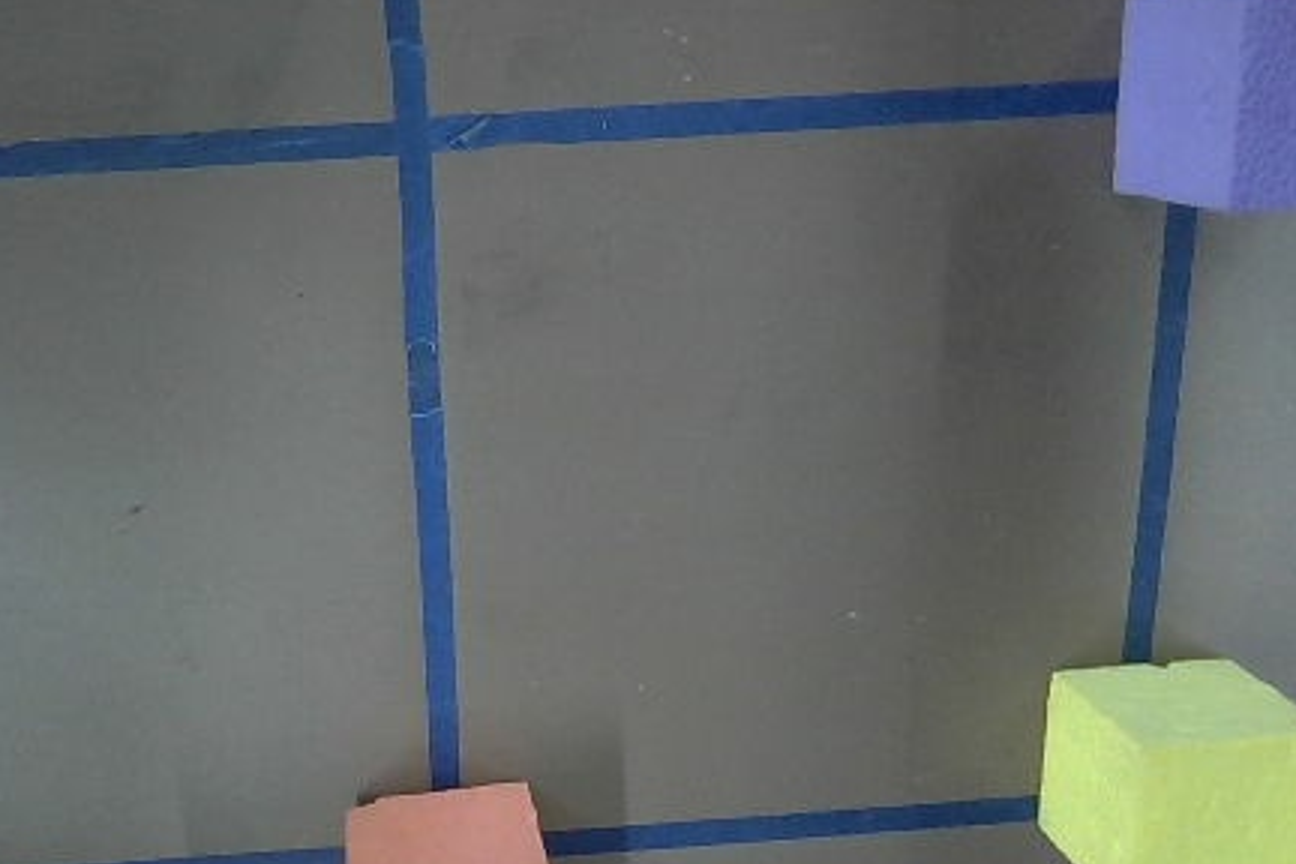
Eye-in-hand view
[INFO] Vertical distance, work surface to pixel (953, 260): 0.000 meters
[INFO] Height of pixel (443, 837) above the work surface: 0.032 meters
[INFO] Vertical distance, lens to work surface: 0.426 meters
